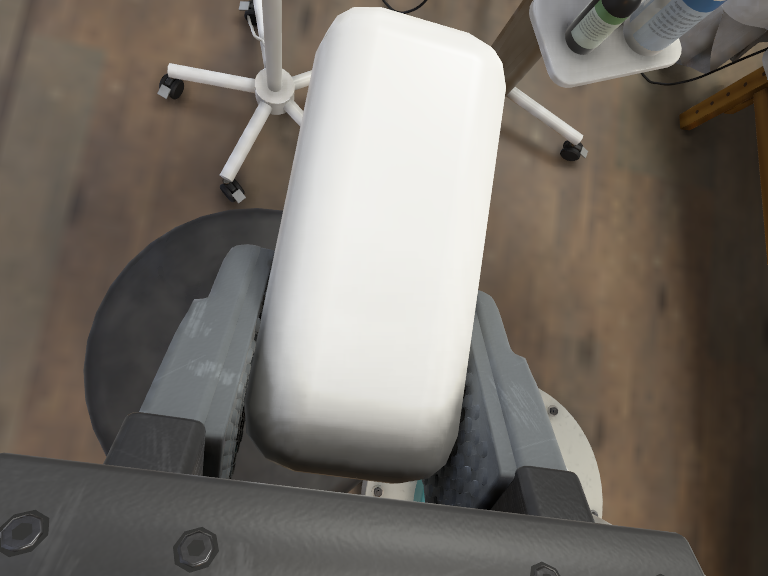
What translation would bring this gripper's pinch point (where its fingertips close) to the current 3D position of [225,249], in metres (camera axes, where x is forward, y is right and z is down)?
(0.367, -0.152, -0.048)

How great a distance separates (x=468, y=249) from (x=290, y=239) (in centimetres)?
3.5

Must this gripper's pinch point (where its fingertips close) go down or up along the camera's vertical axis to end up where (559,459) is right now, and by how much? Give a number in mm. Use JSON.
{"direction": "down", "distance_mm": 21}

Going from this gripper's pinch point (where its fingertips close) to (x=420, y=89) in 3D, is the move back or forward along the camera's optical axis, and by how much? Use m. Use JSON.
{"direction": "back", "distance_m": 0.032}

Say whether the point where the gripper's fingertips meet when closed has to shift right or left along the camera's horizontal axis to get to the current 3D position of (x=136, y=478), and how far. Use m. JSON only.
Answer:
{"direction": "left", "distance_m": 0.022}

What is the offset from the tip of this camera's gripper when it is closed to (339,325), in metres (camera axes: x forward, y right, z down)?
(-0.040, 0.000, -0.003)

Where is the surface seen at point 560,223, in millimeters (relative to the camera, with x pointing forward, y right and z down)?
(1208, 433, -158)

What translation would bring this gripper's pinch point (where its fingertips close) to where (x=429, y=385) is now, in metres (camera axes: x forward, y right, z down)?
(-0.038, 0.017, 0.009)

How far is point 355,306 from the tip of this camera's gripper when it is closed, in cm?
4.0

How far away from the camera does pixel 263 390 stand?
0.296ft

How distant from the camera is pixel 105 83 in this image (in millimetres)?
1033

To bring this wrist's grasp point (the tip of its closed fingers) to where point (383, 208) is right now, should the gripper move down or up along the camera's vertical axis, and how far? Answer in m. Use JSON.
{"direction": "up", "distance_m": 0.025}

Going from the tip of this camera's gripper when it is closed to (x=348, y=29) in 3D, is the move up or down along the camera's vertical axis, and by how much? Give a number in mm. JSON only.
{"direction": "up", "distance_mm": 62}

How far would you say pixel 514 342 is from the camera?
1148 mm

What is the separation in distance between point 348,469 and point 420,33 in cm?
8.8

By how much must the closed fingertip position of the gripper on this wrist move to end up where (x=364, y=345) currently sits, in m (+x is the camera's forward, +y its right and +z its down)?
(-0.040, 0.005, 0.001)

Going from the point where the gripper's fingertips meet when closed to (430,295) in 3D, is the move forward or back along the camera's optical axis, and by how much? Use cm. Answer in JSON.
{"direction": "back", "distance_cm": 3.6}

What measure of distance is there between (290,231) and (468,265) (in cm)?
3.6

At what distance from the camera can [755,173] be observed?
134.4cm

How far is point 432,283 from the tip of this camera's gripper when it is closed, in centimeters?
4.1
